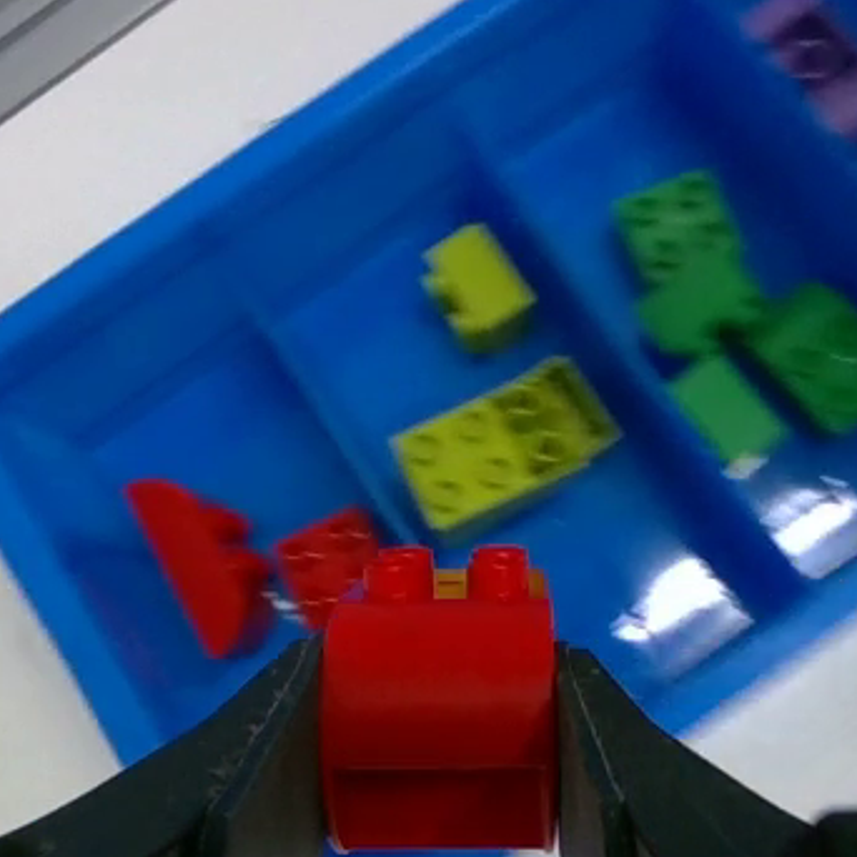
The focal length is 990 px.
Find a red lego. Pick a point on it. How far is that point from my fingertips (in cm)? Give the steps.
Where the fingertips would meet: at (443, 662), depth ≈ 14.9 cm
Red lego: at (437, 690), depth ≈ 13.0 cm
Forward = object depth − fingertip depth = 13.0 − 14.9 = -1.9 cm
Right of the fingertips ≈ 0.0 cm
Down from the fingertips ≈ 0.1 cm
Straight-line distance = √(forward² + right² + down²) = √((-1.9)² + 0.0² + 0.1²) = 1.9 cm
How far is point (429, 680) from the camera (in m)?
0.131
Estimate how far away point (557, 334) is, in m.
0.326
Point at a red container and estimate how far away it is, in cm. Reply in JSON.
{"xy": [216, 560], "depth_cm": 30.5}
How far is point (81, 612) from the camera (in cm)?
25.9
